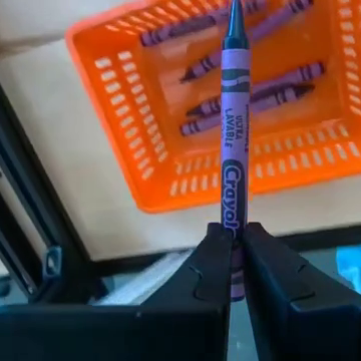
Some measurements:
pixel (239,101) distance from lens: 9.3 cm
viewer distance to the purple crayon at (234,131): 9.5 cm
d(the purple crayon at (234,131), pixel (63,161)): 20.8 cm
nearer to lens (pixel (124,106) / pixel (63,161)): Pixel (124,106)
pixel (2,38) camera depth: 23.4 cm
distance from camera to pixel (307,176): 18.2 cm
